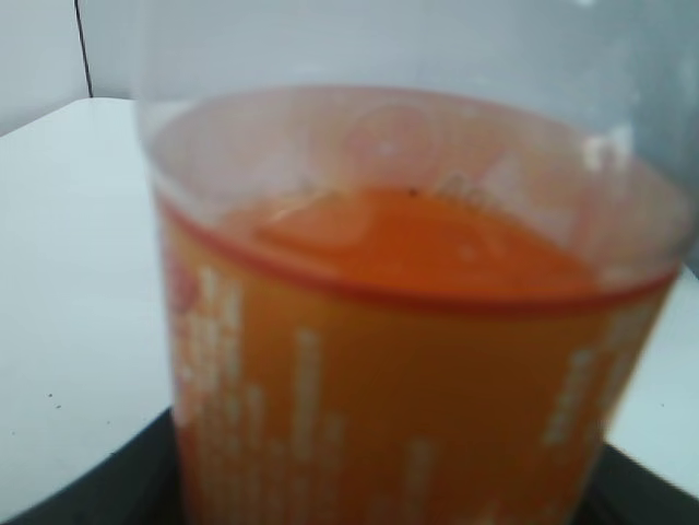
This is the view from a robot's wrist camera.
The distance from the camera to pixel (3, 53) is 53.7 centimetres.
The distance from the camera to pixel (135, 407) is 22.4 centimetres.
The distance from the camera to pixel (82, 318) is 27.3 centimetres.
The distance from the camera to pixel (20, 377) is 23.4 centimetres.
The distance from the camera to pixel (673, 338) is 30.3 centimetres.
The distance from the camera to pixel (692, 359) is 28.7 centimetres.
